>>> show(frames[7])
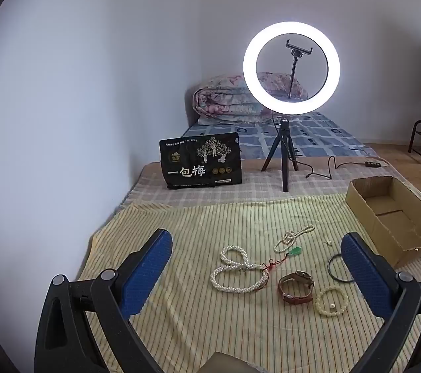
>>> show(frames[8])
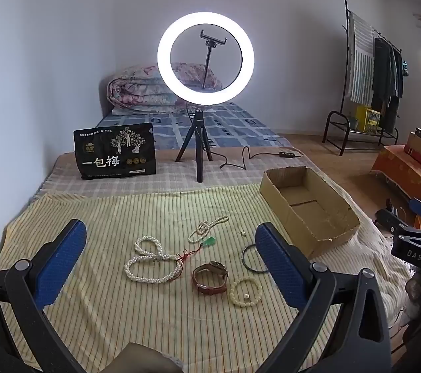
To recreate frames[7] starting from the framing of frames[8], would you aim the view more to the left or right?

left

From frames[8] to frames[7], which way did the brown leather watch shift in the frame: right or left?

right

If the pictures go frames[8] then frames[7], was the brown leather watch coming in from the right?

no

